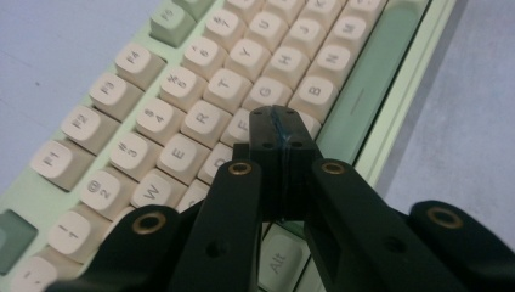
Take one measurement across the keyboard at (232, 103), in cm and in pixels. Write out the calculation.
Actual span ≈ 20.5 cm
Edge pixels: (24, 170), (438, 38)
Apparent span = √((438 − 24)² + (170 − 38)²) = 435 px
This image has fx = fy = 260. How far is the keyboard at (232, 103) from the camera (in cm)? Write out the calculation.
Depth = focal length × actual span ÷ apparent span = 260 × 20.5 ÷ 435 = 12.3 cm
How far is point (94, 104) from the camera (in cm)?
12.3
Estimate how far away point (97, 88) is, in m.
0.120
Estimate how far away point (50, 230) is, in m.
0.102
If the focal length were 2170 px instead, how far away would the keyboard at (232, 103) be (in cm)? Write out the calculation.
Depth = focal length × actual span ÷ apparent span = 2170 × 20.5 ÷ 435 = 102.3 cm
